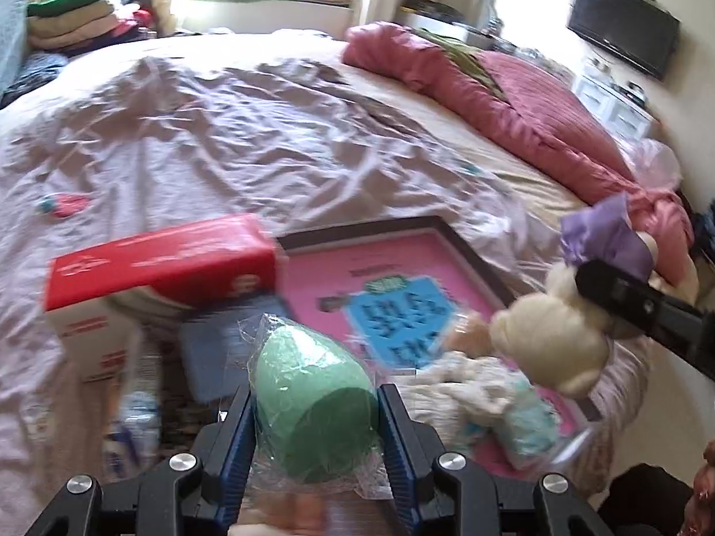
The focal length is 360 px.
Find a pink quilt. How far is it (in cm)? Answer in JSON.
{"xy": [520, 128], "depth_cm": 71.7}
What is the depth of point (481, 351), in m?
0.27
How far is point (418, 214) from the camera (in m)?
0.45
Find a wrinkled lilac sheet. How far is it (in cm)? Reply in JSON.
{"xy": [206, 129], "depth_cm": 51.1}
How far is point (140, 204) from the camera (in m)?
0.39
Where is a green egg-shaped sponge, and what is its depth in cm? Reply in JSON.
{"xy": [316, 390], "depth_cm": 10.0}
